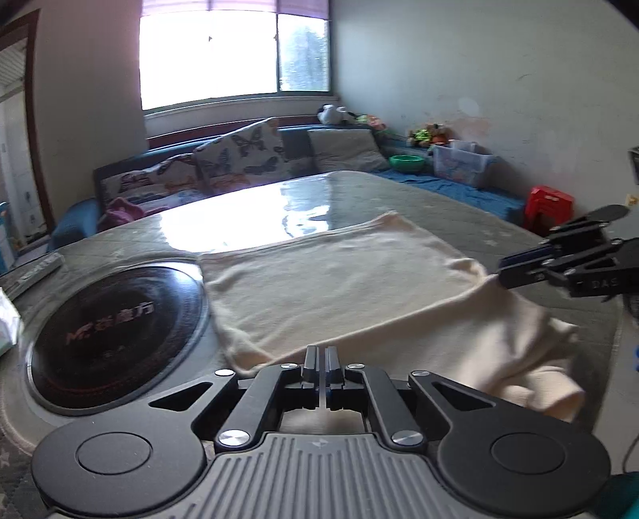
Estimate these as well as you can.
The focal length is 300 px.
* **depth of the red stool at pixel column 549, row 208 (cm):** 134.3
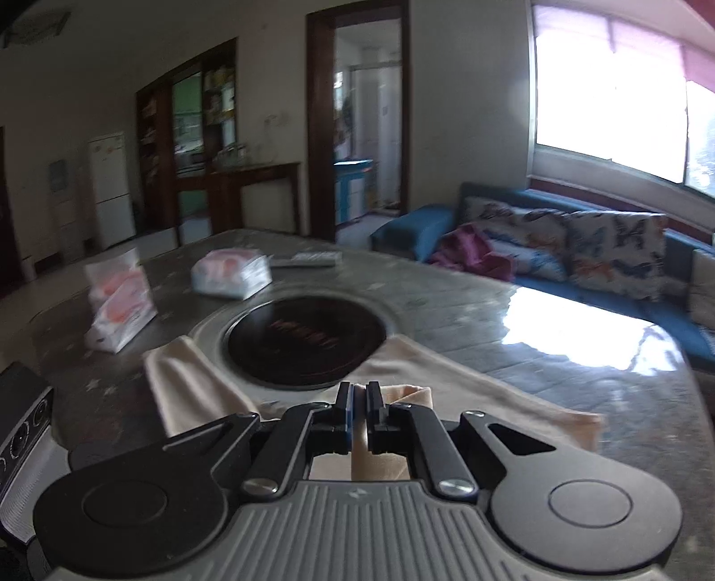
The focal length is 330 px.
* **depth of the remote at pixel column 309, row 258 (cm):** 68.2
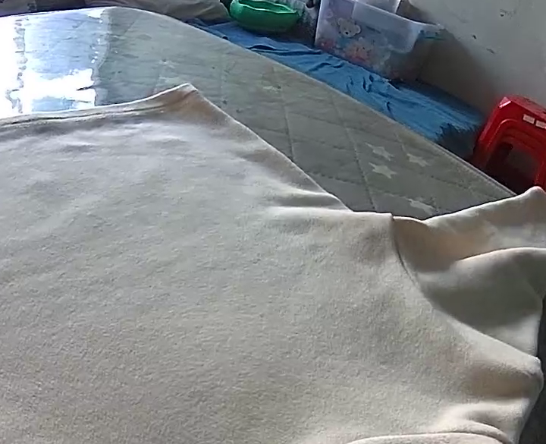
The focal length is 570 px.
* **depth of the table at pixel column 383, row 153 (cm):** 45.4
